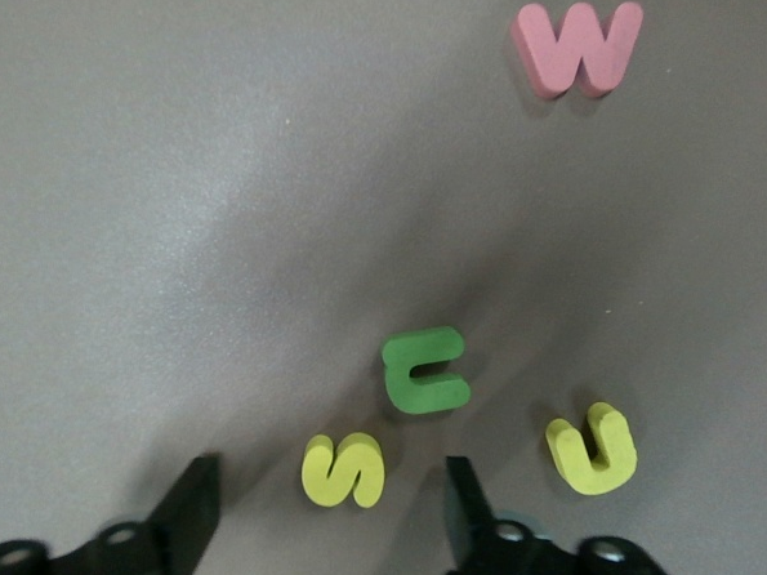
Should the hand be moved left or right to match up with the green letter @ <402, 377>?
Right.
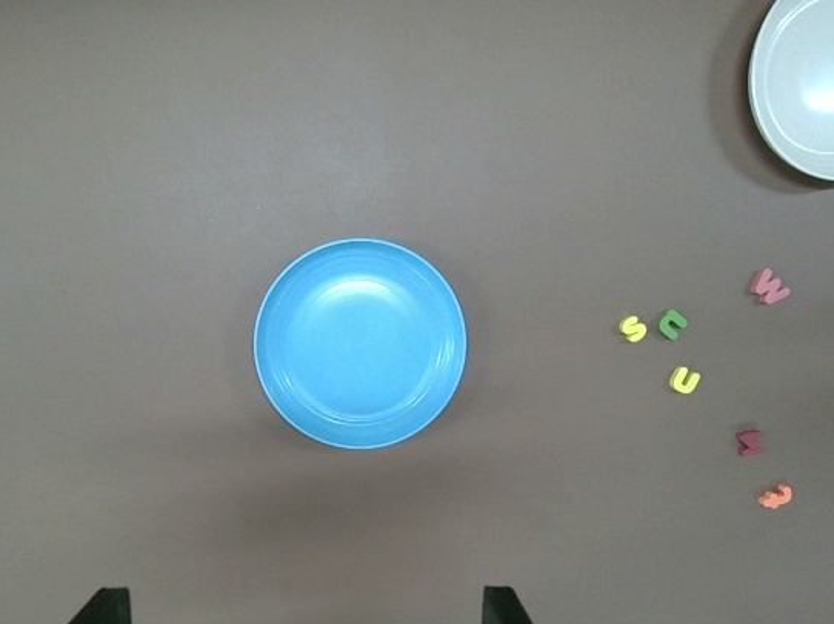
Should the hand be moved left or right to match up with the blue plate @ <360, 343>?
Right.
